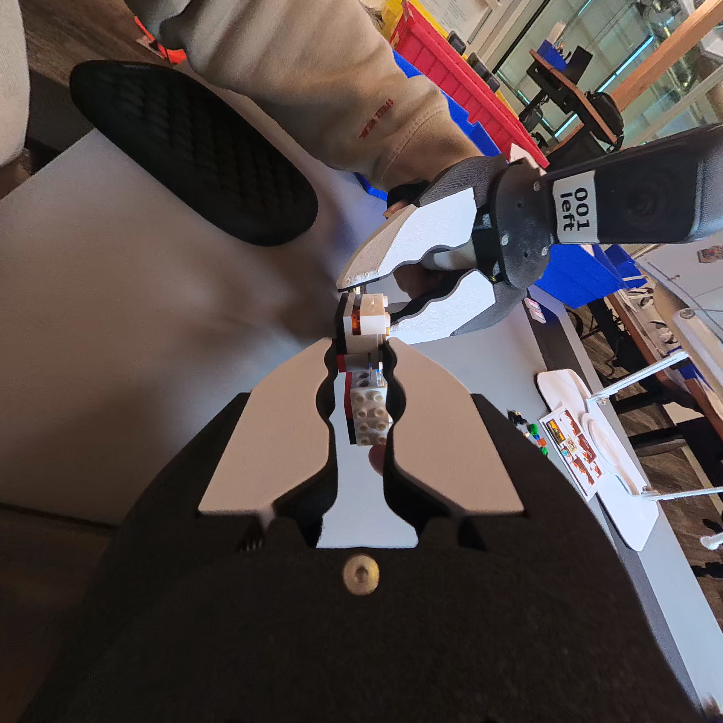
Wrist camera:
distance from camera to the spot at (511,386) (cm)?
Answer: 37.0cm
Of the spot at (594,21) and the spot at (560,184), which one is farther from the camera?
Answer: The spot at (594,21)
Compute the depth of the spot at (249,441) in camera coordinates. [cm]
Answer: 7.8cm
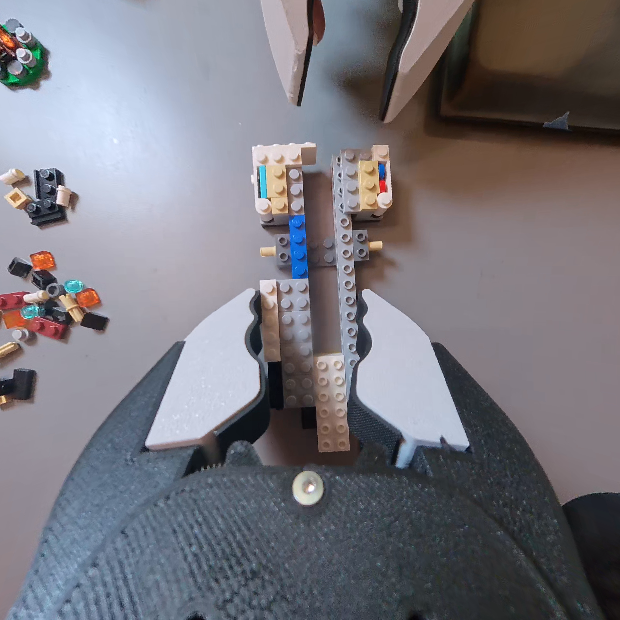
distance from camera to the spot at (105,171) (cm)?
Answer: 14.6cm
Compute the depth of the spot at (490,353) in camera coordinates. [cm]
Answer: 14.8cm
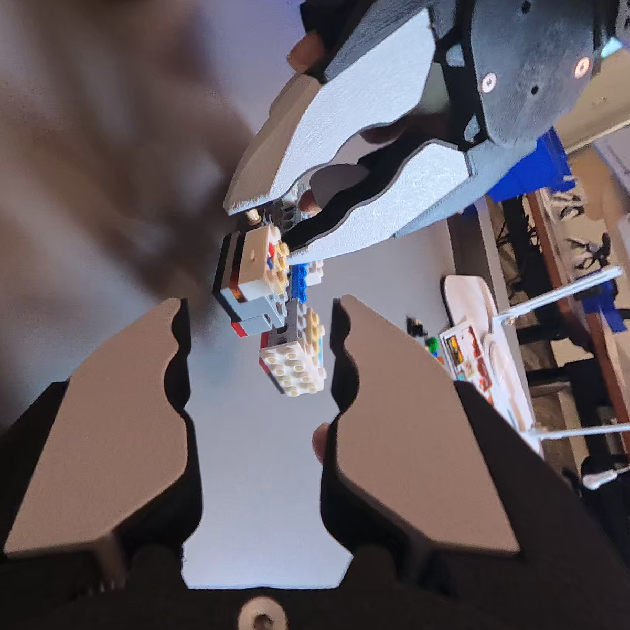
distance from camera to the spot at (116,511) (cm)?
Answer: 6.1cm
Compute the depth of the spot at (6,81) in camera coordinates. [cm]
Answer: 15.0cm
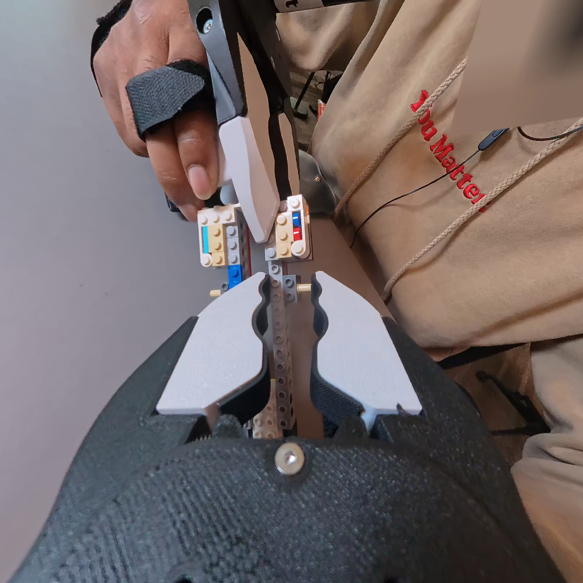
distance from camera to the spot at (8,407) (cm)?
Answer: 11.9cm
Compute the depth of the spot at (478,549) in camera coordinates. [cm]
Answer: 3.9cm
